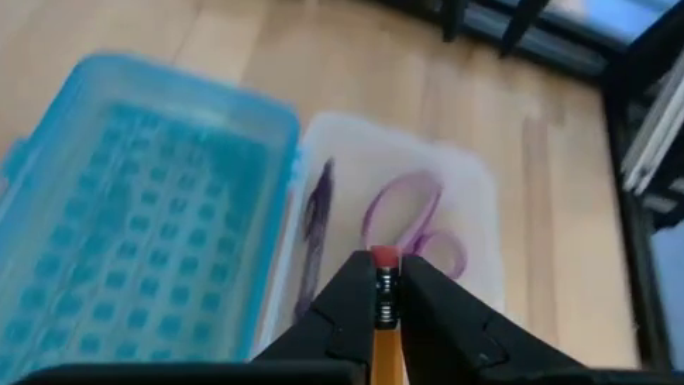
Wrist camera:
is the surface at [670, 271] more distant from the lens than the surface at [222, 219]
Yes or no?
Yes.
Okay, the surface at [435, 339] versus the surface at [285, 76]: which one's closer to the camera?
The surface at [435, 339] is closer.
At what distance from the camera does the surface at [176, 267] appear in cm? A rough figure will do.
The depth is 26 centimeters.
Please tell me the depth of the surface at [292, 257] as seen from the camera. In cm, please. A rough figure will do.
About 28 centimeters from the camera.
For the log: distance between the surface at [292, 257] and the surface at [435, 339] in cm? A rough figure will do.
approx 21 centimeters
Estimate depth: the surface at [133, 181]. In cm, please. A rough figure will do.
I'd say 27 centimeters.
